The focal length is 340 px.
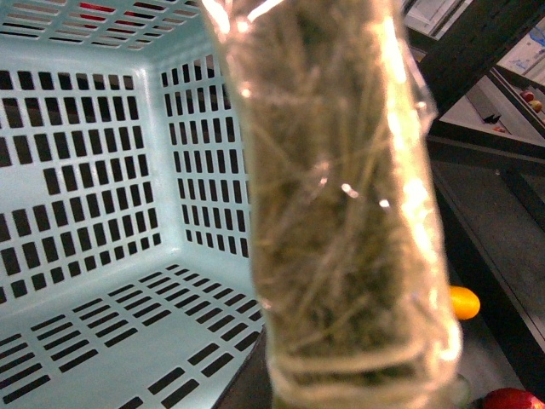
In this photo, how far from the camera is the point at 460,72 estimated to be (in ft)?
2.661

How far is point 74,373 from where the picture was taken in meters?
0.224

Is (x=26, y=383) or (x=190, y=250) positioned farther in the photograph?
(x=190, y=250)

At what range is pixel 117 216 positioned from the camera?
1.043 feet

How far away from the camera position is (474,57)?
30.76 inches

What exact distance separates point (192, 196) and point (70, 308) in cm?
14.7

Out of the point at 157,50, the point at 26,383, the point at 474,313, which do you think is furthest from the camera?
the point at 474,313

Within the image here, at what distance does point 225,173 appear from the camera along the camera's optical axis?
305 mm

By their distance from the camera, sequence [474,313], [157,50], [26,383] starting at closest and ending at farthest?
[26,383], [157,50], [474,313]

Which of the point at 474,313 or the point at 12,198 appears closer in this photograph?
the point at 12,198

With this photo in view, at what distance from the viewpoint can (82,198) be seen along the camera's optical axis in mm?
292

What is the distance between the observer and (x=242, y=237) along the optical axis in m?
0.316

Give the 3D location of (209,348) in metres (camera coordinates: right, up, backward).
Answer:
(-0.046, -0.100, -0.244)

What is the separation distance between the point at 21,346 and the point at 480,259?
2.728ft

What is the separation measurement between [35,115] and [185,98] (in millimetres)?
121

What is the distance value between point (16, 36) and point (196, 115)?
0.442 feet

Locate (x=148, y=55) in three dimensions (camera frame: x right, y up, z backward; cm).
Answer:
(-10.9, 13.5, -29.6)

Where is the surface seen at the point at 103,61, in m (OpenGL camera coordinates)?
(-0.141, 0.123, -0.281)

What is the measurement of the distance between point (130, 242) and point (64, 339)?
0.104 meters

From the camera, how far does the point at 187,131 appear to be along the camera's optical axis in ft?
1.037

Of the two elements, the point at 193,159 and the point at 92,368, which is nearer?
the point at 92,368

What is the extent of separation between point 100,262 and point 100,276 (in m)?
0.013

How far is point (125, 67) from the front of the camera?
0.967 feet
